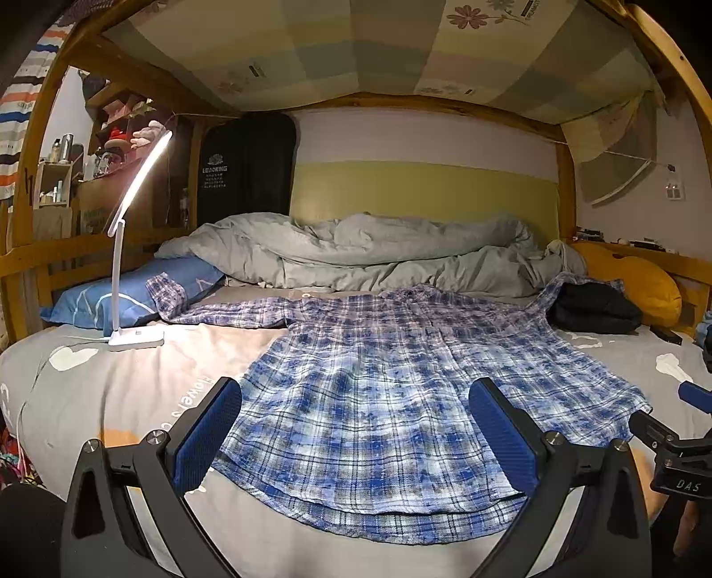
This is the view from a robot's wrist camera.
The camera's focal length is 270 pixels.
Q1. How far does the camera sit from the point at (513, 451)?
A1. about 6.8 centimetres

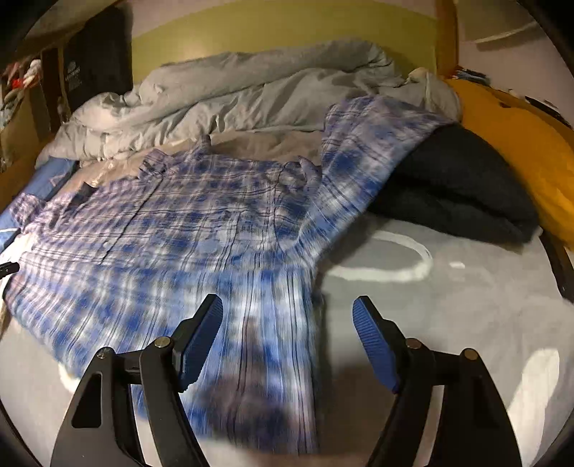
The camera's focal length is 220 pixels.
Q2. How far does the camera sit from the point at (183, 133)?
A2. about 53.7 centimetres

